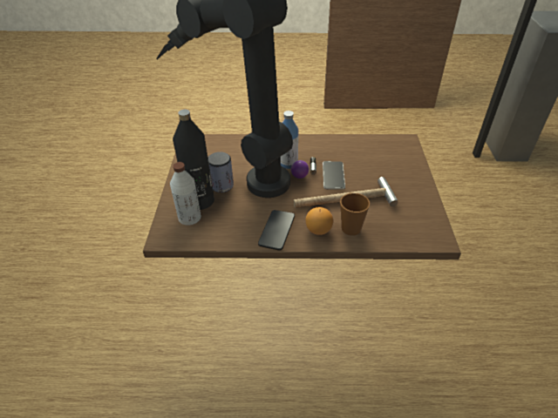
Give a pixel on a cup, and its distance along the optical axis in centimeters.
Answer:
[353,219], 119.2 centimeters

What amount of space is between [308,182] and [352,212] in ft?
0.943

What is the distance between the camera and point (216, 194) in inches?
54.64

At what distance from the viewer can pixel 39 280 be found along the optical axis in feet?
7.071

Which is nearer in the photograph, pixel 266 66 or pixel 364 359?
pixel 266 66

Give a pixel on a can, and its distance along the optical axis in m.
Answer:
[221,171], 1.334 m

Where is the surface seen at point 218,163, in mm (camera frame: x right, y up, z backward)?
(-182, 138, -1325)

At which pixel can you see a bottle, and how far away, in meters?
(193,157), 1.205 meters

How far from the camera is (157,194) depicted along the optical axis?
2.614 meters

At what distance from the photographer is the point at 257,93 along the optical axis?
116.5cm

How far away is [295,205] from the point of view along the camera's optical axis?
1325mm

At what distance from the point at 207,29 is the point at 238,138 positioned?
0.453 metres

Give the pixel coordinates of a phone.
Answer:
[333,175]

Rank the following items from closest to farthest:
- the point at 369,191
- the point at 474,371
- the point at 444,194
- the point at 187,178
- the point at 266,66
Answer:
the point at 266,66 < the point at 187,178 < the point at 369,191 < the point at 474,371 < the point at 444,194

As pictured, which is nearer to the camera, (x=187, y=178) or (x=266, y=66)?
(x=266, y=66)

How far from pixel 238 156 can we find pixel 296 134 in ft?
0.802

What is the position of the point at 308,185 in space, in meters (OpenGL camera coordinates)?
(0.094, 0.077, -1.415)

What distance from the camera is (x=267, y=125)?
1228 millimetres

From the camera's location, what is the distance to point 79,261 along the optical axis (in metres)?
2.241

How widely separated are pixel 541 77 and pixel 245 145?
6.451ft

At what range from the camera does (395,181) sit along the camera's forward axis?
1.421m
